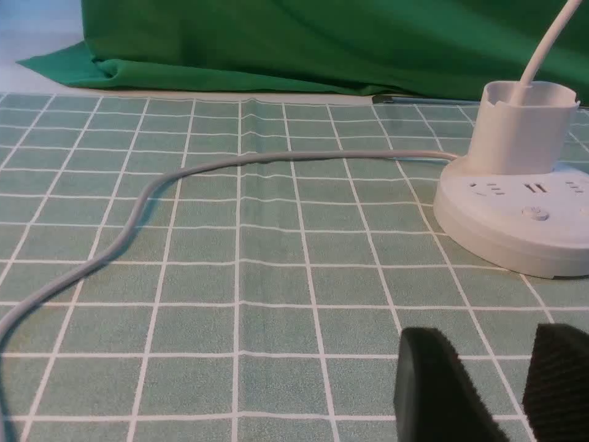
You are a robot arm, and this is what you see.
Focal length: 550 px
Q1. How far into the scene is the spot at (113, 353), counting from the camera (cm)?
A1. Estimated at 28.4 cm.

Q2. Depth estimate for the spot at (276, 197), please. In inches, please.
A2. I'd estimate 16.6 in.

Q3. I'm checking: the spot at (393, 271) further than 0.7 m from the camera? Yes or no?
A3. No

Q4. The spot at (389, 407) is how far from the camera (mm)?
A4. It's about 271 mm away.

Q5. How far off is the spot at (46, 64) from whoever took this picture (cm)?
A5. About 59.9 cm.

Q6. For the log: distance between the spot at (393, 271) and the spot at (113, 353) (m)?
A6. They're about 0.178 m apart.

